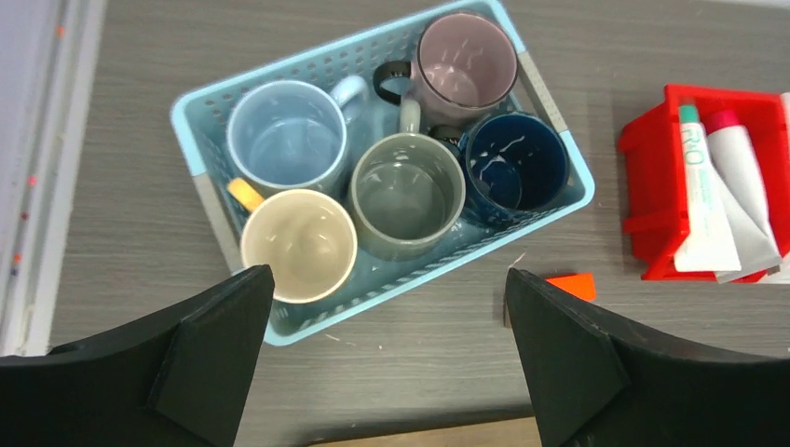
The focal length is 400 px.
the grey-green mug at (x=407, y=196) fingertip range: 0.256 m
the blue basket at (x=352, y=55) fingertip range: 0.261 m
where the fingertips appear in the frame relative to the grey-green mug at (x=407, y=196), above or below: below
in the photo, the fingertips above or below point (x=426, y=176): below
